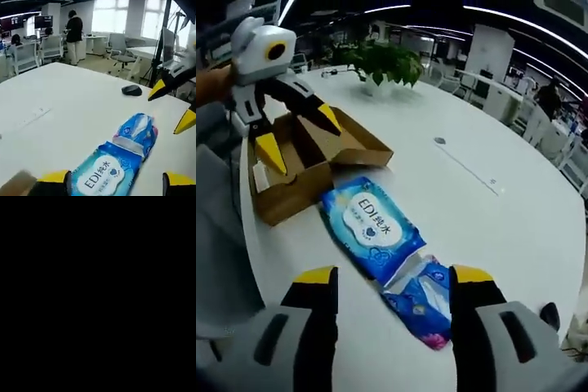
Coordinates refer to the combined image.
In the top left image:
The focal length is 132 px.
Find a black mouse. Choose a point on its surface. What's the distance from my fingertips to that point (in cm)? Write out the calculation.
Where the fingertips would meet: at (115, 163), depth ~ 12.4 cm
Black mouse: at (131, 90), depth ~ 61.3 cm
Ahead = object depth - fingertip depth = 61.3 - 12.4 = 48.9 cm
Right of the fingertips ~ 6.9 cm
Down from the fingertips ~ -15.2 cm
Total distance = sqrt(ahead**2 + right**2 + down**2) = sqrt(48.9**2 + 6.9**2 + (-15.2)**2) = 51.7 cm
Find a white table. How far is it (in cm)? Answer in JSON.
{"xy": [36, 105], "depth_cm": 47.2}
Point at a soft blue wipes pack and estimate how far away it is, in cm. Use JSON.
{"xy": [104, 179], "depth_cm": 23.7}
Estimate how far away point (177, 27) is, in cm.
138.8
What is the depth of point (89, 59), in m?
3.89
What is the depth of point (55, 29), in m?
4.48
